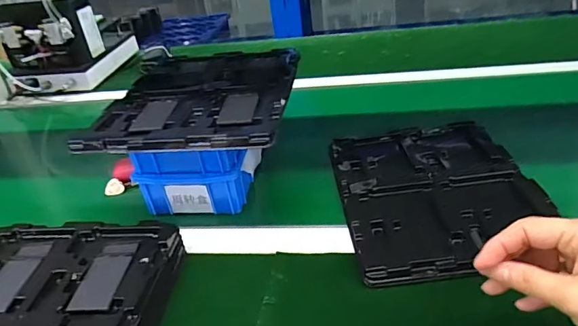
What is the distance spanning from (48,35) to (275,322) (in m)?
0.842

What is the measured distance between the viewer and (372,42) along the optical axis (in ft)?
3.358

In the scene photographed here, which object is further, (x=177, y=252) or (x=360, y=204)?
(x=360, y=204)

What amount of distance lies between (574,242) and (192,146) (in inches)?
12.89

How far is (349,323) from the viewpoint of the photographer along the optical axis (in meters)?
0.392

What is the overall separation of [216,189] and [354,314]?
0.226m

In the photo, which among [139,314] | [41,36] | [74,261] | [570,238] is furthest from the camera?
[41,36]

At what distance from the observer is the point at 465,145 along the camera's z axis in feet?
2.021

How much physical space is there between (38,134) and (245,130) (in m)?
0.791

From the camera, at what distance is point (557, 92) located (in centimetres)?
139.0

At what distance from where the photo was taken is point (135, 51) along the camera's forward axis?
115.3 cm

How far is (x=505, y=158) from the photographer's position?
1.858 ft

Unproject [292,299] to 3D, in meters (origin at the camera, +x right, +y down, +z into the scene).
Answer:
(0.003, 0.131, 0.424)

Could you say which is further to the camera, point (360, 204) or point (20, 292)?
point (360, 204)

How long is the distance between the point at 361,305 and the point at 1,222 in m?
1.062

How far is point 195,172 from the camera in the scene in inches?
20.66

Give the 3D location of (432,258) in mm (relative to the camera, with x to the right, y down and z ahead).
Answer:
(141, 94, 434)

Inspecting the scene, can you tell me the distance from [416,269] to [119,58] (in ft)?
3.176

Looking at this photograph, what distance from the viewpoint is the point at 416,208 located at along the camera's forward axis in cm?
49.8

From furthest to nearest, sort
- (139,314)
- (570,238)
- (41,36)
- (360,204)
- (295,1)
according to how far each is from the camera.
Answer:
(295,1) > (41,36) > (360,204) > (139,314) > (570,238)

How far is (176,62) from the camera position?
0.675 metres

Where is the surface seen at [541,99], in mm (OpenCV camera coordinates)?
(848, -213, 1482)

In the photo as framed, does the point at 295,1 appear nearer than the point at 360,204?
No
